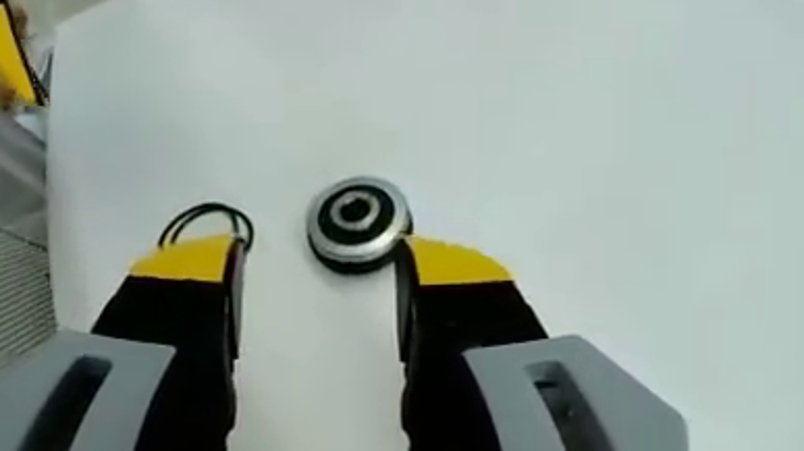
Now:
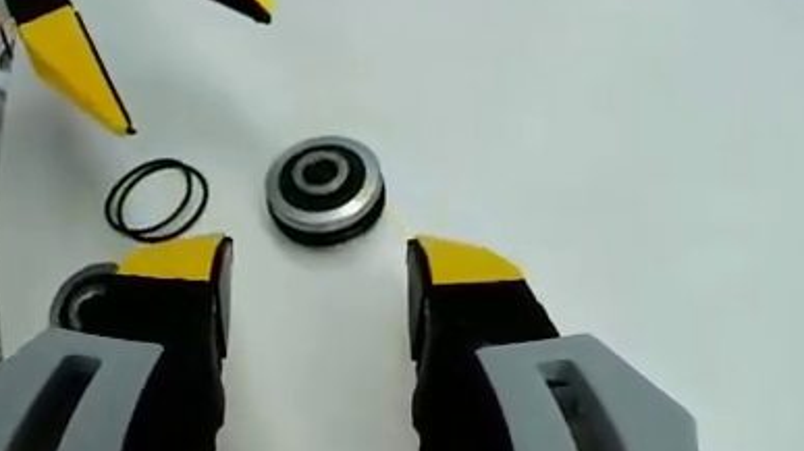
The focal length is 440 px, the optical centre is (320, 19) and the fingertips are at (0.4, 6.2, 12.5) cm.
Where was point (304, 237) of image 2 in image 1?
[340, 267]
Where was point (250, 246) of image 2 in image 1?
[289, 273]
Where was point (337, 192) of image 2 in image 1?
[370, 227]
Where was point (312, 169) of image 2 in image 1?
[348, 208]
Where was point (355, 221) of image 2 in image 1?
[385, 252]
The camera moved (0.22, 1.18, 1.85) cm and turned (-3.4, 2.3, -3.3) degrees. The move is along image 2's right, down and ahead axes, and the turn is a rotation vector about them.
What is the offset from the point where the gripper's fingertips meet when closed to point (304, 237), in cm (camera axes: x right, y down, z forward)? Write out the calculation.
Match in image 1: (340, 267)
Lens distortion: too large to triangulate
Depth ≈ 13.7 cm
Right of the camera ≈ -0.6 cm
Down from the camera ≈ 7.5 cm
From the fingertips = (right, down, depth) - fingertips = (-0.6, 7.5, 13.7) - (0.4, 6.2, 12.5) = (-1.0, 1.3, 1.2) cm
If I closed now, would that point be between the fingertips? maybe
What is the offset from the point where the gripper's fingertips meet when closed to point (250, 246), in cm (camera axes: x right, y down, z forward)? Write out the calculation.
Match in image 1: (289, 273)
Lens distortion: too large to triangulate
Depth ≈ 14.5 cm
Right of the camera ≈ -2.6 cm
Down from the camera ≈ 8.3 cm
From the fingertips = (right, down, depth) - fingertips = (-2.6, 8.3, 14.5) - (0.4, 6.2, 12.5) = (-3.0, 2.1, 2.0) cm
If I closed now, would that point be between the fingertips? no
